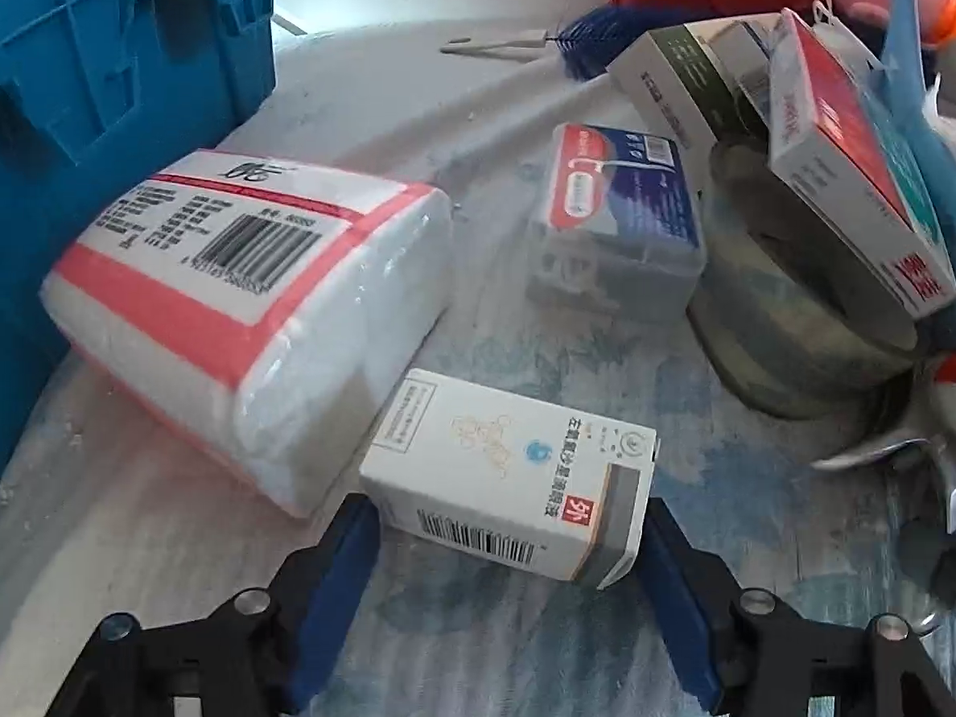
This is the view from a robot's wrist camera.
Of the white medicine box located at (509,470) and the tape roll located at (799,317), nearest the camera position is the white medicine box.
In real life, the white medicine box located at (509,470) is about fifty-nine millimetres long.
